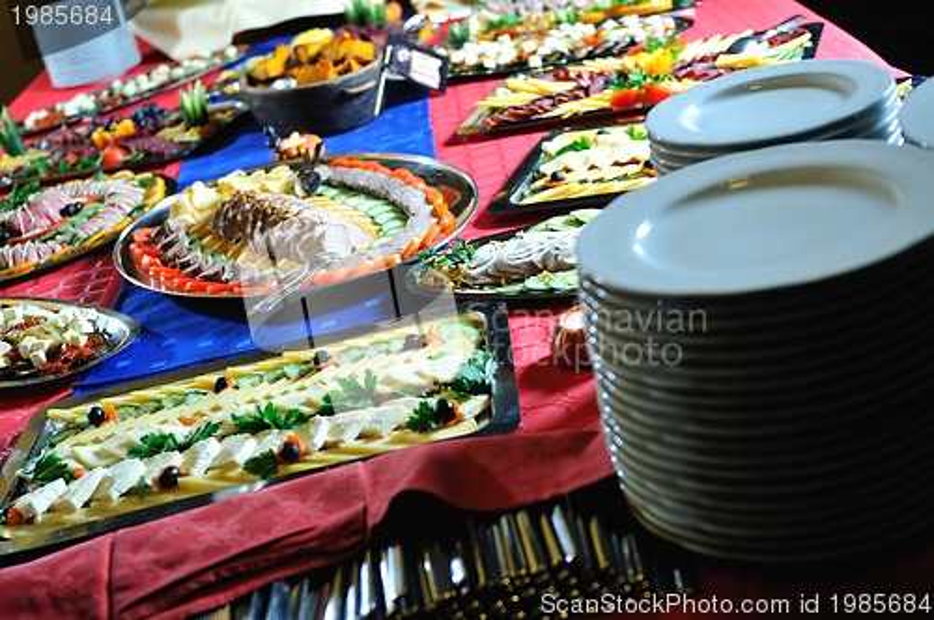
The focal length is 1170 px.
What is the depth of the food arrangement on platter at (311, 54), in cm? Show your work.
Opposite edges: (243, 75), (374, 43)
True size ≈ 31.9 cm
Size in pixels = √((374 − 243)² + (75 − 43)²) = 135 px
Depth = focal length × true size / size in pixels = 1170 × 31.9 / 135 = 276.5 cm
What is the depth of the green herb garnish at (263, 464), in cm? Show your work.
Opposite edges: (243, 469), (274, 453)
True size ≈ 3.9 cm
Size in pixels = √((274 − 243)² + (469 − 453)²) = 35 px
Depth = focal length × true size / size in pixels = 1170 × 3.9 / 35 = 130.4 cm
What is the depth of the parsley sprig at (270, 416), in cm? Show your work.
Opposite edges: (232, 421), (305, 412)
True size ≈ 8.7 cm
Size in pixels = √((305 − 232)² + (421 − 412)²) = 74 px
Depth = focal length × true size / size in pixels = 1170 × 8.7 / 74 = 137.6 cm
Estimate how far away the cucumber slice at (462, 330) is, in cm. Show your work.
Opposite edges: (436, 329), (482, 337)
True size ≈ 6.0 cm
Size in pixels = √((482 − 436)² + (337 − 329)²) = 47 px
Depth = focal length × true size / size in pixels = 1170 × 6.0 / 47 = 149.4 cm
